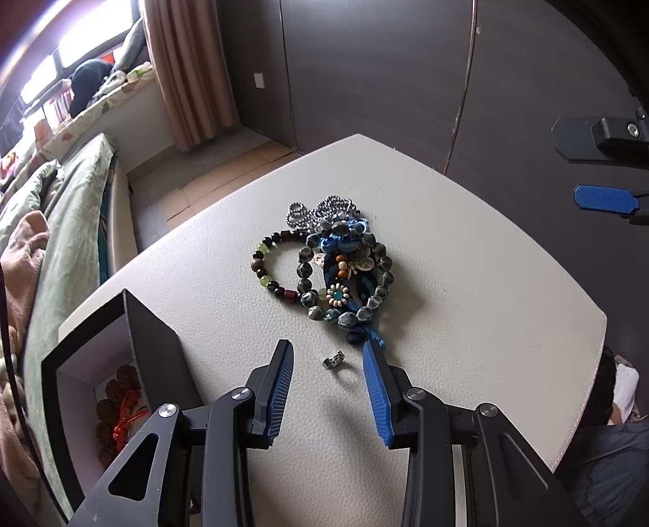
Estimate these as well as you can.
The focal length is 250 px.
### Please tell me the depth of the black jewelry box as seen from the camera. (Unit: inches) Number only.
5.0

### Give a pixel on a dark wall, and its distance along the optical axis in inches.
x=405, y=81, 17.7 inches

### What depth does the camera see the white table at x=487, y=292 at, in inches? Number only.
6.0

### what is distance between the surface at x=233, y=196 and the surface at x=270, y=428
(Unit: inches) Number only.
8.6

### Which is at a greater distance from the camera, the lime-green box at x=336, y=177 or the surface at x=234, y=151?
not found

